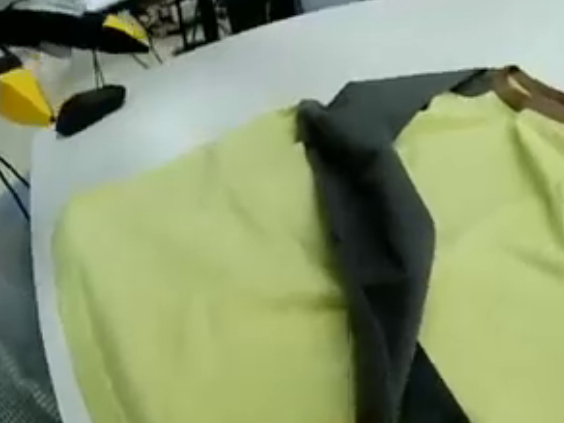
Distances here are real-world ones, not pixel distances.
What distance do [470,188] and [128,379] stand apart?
224mm

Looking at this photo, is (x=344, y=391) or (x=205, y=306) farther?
(x=205, y=306)

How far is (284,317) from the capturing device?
0.625 ft

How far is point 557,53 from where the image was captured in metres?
0.41

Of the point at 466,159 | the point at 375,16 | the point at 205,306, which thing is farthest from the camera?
the point at 375,16

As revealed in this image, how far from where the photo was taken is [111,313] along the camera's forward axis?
215mm

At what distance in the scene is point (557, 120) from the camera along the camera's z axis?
0.25 metres

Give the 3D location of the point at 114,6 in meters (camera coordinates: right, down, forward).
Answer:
(-0.274, -0.314, 0.542)

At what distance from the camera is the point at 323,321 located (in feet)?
0.60

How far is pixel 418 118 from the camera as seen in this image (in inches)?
11.48

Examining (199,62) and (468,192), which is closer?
(468,192)

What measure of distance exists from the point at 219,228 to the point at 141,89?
0.34 m

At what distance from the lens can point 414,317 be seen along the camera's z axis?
0.521 feet

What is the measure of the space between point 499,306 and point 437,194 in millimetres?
88

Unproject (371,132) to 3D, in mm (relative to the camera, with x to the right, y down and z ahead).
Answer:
(56, -51, 253)

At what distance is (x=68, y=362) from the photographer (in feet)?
0.65

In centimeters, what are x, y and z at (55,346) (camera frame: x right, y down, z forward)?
(-14.0, 7.5, 20.8)

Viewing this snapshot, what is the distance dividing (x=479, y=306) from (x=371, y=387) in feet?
0.22

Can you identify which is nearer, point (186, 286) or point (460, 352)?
point (460, 352)

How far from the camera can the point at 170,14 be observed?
4049mm

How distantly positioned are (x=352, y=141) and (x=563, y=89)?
26.6 centimetres

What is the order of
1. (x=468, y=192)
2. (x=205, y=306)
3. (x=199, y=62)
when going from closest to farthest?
(x=205, y=306) < (x=468, y=192) < (x=199, y=62)

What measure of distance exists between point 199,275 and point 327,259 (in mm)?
71
